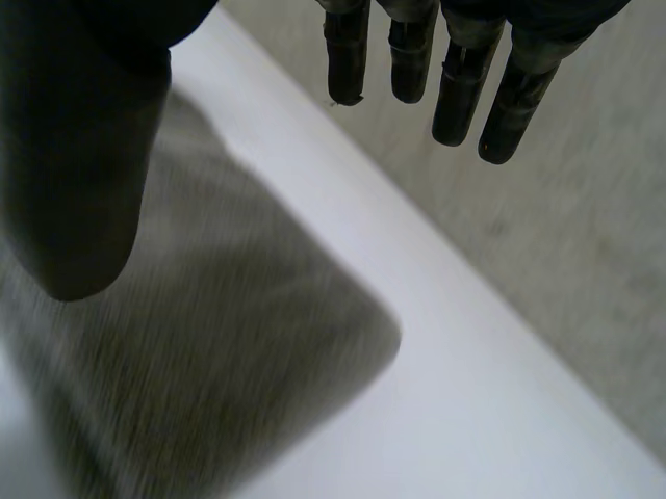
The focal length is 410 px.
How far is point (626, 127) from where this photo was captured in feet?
1.77

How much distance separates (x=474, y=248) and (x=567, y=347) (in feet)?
0.66

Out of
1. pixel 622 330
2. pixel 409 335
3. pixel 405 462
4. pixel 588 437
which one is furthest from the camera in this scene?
pixel 622 330

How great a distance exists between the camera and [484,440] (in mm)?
327

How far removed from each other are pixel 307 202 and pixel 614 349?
495 mm

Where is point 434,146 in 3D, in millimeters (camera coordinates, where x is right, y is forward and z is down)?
(171, 668, -163)

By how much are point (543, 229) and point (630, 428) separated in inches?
12.33

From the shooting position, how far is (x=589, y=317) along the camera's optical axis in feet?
1.95

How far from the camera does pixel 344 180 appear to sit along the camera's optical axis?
57.1cm

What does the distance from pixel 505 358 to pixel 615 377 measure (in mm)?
237

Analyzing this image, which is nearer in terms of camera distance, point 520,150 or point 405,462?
point 405,462

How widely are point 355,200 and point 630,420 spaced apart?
510mm

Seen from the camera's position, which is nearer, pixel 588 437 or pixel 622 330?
pixel 588 437

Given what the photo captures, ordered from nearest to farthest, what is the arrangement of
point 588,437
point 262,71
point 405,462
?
point 405,462, point 588,437, point 262,71

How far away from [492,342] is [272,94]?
0.48m

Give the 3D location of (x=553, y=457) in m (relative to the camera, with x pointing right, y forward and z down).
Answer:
(0.210, 0.382, 0.199)

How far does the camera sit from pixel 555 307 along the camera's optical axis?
0.61m

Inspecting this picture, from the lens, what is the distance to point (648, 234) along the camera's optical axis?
1.786 ft

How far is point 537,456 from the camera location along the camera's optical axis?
36.4cm

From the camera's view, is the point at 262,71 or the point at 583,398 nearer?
the point at 583,398

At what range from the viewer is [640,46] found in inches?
20.50

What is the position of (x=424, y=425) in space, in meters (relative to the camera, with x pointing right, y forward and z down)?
(0.068, 0.294, 0.130)

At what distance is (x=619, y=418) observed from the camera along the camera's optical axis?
1.946ft
